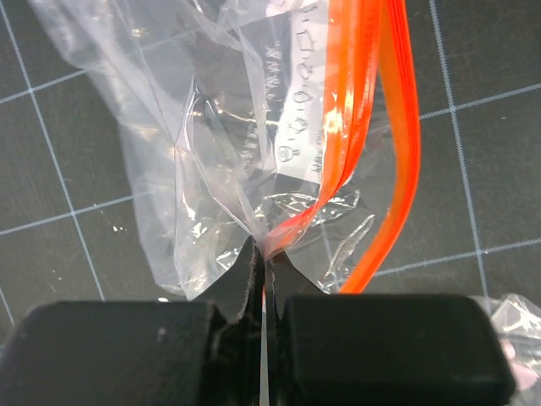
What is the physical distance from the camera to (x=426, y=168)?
242mm

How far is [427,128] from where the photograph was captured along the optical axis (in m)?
0.238

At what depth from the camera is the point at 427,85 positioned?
23.2 cm

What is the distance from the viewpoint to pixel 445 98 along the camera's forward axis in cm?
23.2

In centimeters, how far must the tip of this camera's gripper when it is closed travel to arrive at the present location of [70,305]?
11.7

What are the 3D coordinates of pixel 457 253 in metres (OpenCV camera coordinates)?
(0.141, 0.037, 0.249)

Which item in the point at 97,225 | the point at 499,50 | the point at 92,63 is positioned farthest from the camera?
the point at 97,225

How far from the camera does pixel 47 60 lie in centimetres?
26.8

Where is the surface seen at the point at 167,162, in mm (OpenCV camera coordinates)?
(-84, -34, 269)

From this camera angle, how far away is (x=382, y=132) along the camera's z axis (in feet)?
0.788

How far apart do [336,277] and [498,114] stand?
0.166m

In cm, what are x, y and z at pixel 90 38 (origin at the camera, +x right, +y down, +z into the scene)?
(-14.3, -13.1, 25.9)

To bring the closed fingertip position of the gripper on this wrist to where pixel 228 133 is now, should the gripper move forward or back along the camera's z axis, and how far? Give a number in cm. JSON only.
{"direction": "forward", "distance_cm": 10.7}

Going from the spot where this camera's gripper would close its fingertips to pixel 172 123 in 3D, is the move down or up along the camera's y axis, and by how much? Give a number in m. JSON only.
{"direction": "up", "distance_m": 0.083}

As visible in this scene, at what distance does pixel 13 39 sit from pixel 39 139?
0.265 ft

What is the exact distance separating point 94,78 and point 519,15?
31.1 centimetres

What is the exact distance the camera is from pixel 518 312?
0.210 metres

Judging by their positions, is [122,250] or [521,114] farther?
[122,250]

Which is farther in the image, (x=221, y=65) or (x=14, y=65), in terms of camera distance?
(x=14, y=65)

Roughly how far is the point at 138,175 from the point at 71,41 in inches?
4.63

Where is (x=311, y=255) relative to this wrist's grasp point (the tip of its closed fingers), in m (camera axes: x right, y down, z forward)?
(0.035, 0.023, 0.116)

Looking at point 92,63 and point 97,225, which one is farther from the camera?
point 97,225

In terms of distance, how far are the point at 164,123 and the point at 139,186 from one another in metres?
0.056

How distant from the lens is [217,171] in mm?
261

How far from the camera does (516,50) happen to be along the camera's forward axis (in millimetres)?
220

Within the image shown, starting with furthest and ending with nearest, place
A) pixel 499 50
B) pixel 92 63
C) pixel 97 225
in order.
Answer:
pixel 97 225, pixel 92 63, pixel 499 50

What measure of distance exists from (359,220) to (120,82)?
0.716 ft
